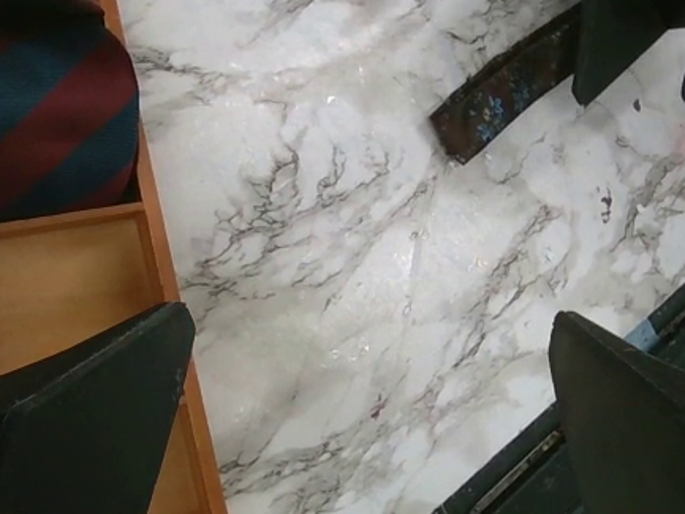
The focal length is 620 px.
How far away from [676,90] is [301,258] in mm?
331

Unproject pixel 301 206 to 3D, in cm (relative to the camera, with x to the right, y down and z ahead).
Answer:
(-2.2, -2.8, 34.1)

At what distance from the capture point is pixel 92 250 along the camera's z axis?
11.74 inches

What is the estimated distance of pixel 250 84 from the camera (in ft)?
1.084

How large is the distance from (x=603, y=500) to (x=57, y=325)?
10.08 inches

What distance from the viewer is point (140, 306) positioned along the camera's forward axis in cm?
30.6

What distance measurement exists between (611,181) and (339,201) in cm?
21.2

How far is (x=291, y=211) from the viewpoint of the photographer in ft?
1.111

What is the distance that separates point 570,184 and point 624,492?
1.142 ft

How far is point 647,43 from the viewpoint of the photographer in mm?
373

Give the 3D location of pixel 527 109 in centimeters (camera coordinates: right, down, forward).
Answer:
(12.3, -9.8, 40.1)

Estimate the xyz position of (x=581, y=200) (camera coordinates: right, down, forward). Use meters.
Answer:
(0.166, -0.040, 0.418)

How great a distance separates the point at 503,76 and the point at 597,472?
30.7 cm

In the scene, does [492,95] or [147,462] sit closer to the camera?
[147,462]

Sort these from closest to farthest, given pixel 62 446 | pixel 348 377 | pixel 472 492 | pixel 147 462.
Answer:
pixel 62 446, pixel 147 462, pixel 348 377, pixel 472 492

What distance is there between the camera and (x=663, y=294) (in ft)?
1.478

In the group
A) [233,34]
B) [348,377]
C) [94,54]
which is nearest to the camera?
[94,54]

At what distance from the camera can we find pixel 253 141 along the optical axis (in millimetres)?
331

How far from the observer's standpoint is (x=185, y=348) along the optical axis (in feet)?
0.494

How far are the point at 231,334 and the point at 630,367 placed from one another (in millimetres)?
250

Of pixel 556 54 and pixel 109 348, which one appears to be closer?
pixel 109 348

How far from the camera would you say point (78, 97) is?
0.738ft

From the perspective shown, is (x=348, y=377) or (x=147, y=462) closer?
(x=147, y=462)
